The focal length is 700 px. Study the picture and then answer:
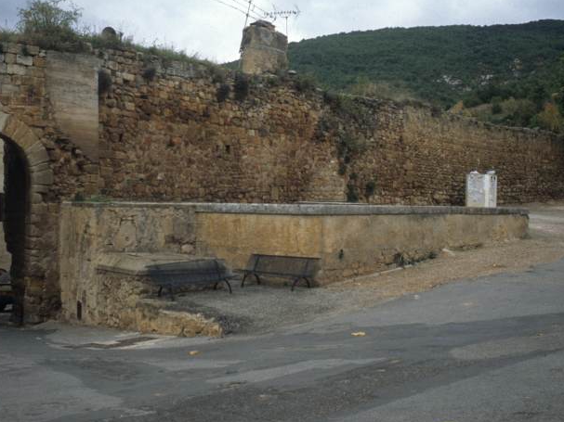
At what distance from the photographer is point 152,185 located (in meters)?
14.6

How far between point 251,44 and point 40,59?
23.8 feet

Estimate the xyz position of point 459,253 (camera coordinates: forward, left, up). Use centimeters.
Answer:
(1412, -355, -85)

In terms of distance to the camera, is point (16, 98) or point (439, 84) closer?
point (16, 98)

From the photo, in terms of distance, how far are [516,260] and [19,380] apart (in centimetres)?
958

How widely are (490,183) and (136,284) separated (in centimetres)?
1460

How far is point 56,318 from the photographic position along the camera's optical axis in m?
12.7

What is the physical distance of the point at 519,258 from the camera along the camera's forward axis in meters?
13.6

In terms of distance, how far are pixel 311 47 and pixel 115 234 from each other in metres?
60.0

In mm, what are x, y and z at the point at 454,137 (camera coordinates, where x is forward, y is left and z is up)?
(24605, -6053, 2578)

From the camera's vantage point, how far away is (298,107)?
18214 millimetres

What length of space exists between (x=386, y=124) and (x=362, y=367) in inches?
615

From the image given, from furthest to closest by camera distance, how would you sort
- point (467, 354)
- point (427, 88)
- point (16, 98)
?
1. point (427, 88)
2. point (16, 98)
3. point (467, 354)

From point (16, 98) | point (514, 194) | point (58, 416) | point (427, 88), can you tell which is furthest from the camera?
point (427, 88)

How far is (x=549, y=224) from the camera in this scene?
19.9 metres

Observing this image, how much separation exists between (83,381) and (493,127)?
2308cm

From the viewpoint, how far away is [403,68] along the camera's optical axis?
2435 inches

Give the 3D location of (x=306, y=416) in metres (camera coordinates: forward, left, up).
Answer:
(5.12, -0.17, -1.49)

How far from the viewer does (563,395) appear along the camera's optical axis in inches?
199

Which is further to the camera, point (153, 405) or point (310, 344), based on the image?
point (310, 344)

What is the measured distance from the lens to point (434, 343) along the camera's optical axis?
7.37m

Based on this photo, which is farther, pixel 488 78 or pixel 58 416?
pixel 488 78

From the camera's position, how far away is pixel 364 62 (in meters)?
63.2
